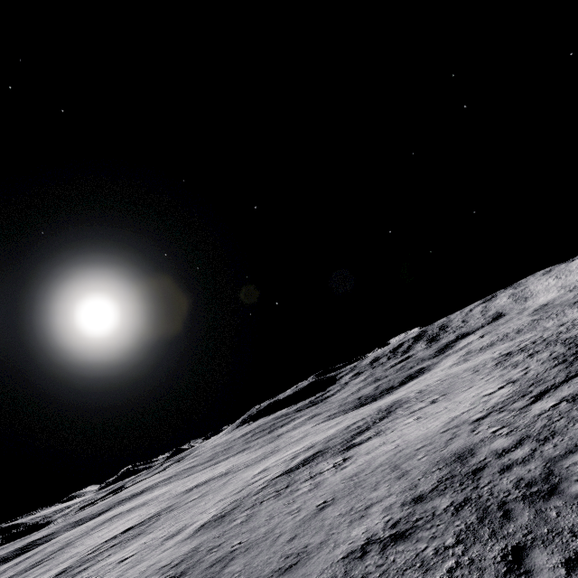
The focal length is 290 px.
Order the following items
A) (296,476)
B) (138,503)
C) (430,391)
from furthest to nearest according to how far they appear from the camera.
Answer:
(138,503) → (430,391) → (296,476)

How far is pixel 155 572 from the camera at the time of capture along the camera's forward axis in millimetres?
14789

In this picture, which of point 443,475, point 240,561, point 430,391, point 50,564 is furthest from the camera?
point 50,564

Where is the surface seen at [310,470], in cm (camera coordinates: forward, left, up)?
(1984, -146, -1250)

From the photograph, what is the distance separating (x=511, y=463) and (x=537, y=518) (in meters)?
2.97

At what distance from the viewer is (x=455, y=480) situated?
33.1 ft

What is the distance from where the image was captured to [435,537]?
7816 mm

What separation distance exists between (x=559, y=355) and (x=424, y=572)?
65.2 feet

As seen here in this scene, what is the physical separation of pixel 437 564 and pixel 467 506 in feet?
7.34

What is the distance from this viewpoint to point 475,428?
13656mm

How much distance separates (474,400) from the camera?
59.7 feet

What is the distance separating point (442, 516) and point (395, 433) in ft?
37.3

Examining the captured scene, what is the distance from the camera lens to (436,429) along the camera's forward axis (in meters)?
16.1

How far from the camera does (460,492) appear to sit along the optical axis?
30.3 ft

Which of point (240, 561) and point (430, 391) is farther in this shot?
point (430, 391)

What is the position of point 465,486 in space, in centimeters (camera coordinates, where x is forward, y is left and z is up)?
(945, -577, -645)

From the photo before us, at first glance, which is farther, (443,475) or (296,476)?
(296,476)

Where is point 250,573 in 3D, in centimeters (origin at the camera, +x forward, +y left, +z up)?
(1040, 138, -1022)

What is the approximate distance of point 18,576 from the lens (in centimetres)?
3272

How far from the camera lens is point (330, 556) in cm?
912

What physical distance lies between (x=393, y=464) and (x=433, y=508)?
5.17 m

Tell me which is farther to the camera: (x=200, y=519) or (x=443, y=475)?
(x=200, y=519)

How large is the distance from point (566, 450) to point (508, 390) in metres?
9.31
